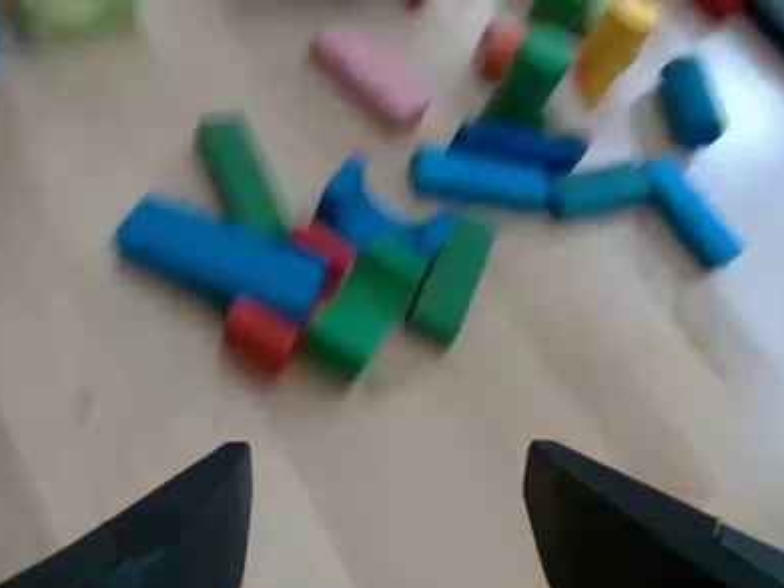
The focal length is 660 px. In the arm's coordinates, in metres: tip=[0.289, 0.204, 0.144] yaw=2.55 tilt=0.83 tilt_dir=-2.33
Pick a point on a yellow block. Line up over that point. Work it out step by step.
Yellow block: pixel (614, 59)
Where the gripper would land: (290, 586)
Gap right in the image ~ 0.188 m
Gap up in the image ~ 0.310 m
Image right, in the arm's axes = (cos(yaw), sin(yaw)) = (cos(2.55), sin(2.55)) = (-0.830, 0.558)
Image up, in the arm's axes = (-sin(yaw), cos(yaw)) = (-0.558, -0.830)
Move = gap right * image right + gap up * image up = 0.188 * (-0.830, 0.558) + 0.310 * (-0.558, -0.830) = (-0.329, -0.152) m
New position = tip + move = (0.289, 0.204) + (-0.329, -0.152) = (-0.040, 0.052) m
Distance to move = sqrt((-0.329)**2 + (-0.152)**2) = 0.362 m
Already lined up (within 0.02 m)? 0.362 >= 0.02, so no
